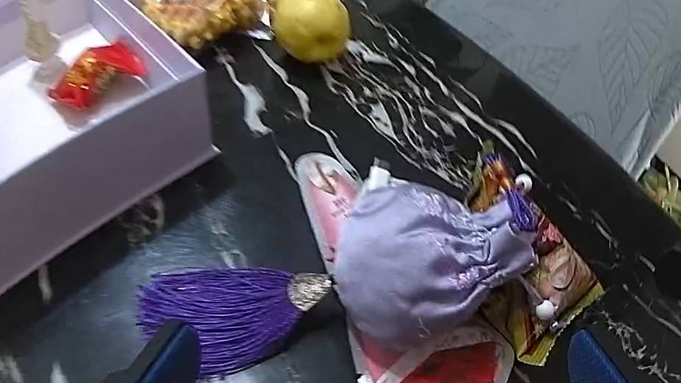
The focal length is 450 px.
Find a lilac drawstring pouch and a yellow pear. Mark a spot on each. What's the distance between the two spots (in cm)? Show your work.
Lilac drawstring pouch: at (427, 255), depth ≈ 14.9 cm
Yellow pear: at (310, 24), depth ≈ 28.0 cm
Gap in the image plane ≈ 14.6 cm
Depth gap = 28.0 - 14.9 = 13.1 cm
Straight-line distance = √(gap in the image plane² + depth gap²) = √(14.6² + 13.1²) = 19.6 cm
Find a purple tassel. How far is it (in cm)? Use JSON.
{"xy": [229, 314], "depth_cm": 18.0}
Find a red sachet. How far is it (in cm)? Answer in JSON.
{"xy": [97, 72], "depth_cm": 23.8}
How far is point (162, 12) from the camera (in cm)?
28.5
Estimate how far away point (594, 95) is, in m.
0.501
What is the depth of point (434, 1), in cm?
64.6
